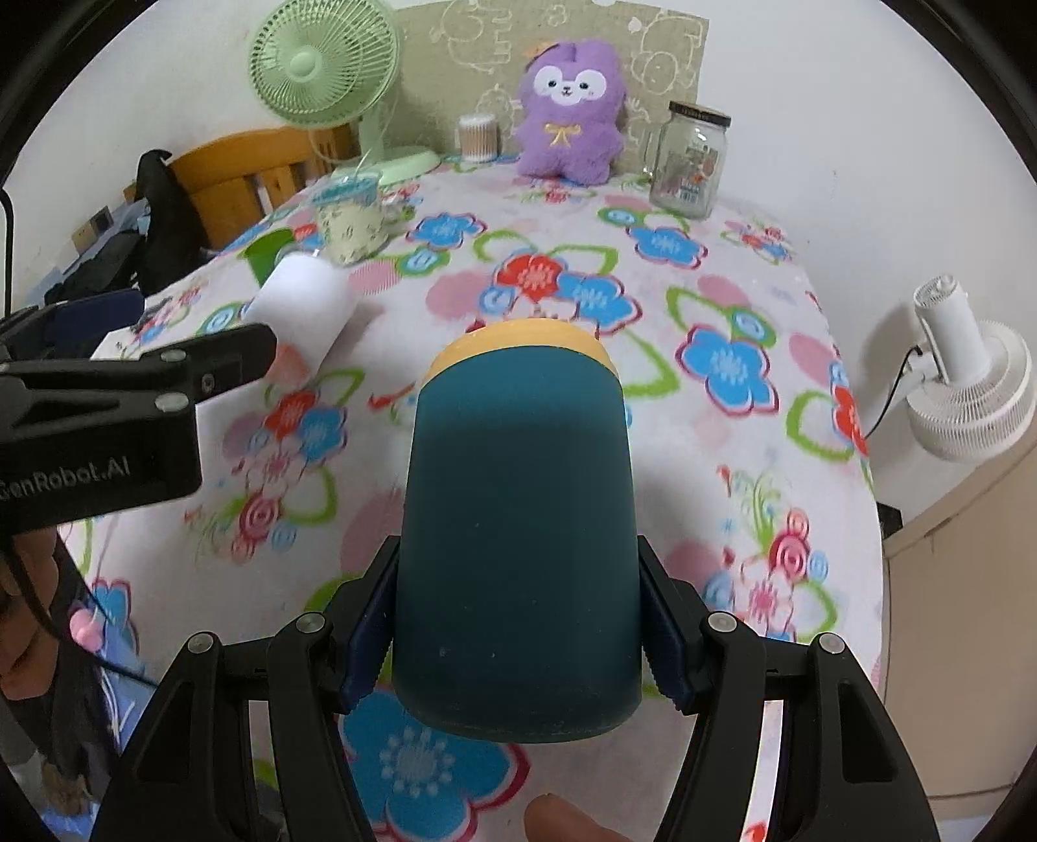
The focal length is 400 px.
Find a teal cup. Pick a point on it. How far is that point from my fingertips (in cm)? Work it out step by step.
Where the fingertips would meet: at (519, 551), depth ≈ 12.9 cm
Teal cup: at (519, 538), depth ≈ 8.2 cm
Forward = object depth − fingertip depth = 8.2 − 12.9 = -4.7 cm
Right of the fingertips ≈ 0.0 cm
Down from the fingertips ≈ -1.6 cm
Straight-line distance = √(forward² + right² + down²) = √((-4.7)² + 0.0² + (-1.6)²) = 5.0 cm
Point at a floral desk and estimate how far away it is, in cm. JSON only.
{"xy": [713, 292], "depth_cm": 30.0}
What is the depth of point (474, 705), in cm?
6.7
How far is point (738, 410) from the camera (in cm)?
22.7
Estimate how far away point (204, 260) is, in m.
0.736
